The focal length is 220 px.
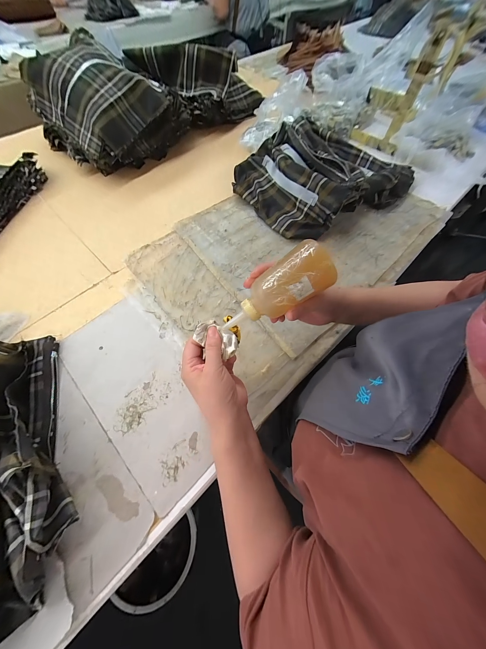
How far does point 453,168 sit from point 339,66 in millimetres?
496

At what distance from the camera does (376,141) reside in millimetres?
783

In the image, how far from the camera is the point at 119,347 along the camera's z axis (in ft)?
1.409

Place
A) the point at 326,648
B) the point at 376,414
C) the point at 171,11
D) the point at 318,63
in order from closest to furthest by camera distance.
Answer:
1. the point at 326,648
2. the point at 376,414
3. the point at 318,63
4. the point at 171,11

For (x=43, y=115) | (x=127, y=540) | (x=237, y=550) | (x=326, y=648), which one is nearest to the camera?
(x=326, y=648)

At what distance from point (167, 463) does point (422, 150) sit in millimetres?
1121

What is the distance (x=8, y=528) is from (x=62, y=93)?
94.8 centimetres

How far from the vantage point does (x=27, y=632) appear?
0.833 feet

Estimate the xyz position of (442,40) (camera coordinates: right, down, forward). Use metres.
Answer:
(0.496, -0.705, 0.551)

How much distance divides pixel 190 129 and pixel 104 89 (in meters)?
0.250

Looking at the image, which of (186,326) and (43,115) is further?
(43,115)

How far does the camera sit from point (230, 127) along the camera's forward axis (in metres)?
0.803

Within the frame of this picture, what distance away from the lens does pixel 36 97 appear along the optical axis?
621 mm

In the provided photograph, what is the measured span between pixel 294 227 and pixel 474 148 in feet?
2.603

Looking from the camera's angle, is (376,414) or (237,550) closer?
(376,414)

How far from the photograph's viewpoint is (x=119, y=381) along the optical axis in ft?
1.298

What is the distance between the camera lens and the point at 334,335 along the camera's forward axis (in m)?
0.435

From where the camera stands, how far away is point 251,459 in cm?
27.5

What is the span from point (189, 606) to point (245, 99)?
2332 millimetres

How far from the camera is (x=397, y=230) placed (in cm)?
56.7

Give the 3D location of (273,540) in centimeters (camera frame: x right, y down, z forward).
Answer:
(3.3, 23.4, 24.1)

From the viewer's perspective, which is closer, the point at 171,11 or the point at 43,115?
the point at 43,115

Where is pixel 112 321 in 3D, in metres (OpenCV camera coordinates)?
(-0.270, -0.007, 0.458)
